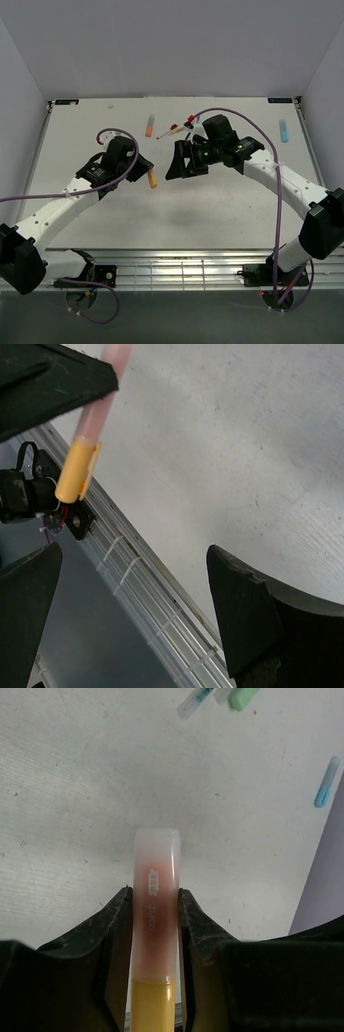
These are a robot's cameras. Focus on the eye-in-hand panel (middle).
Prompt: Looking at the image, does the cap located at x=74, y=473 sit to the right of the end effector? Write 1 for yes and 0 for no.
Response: 0

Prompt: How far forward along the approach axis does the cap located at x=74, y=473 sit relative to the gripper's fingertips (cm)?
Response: 5.1

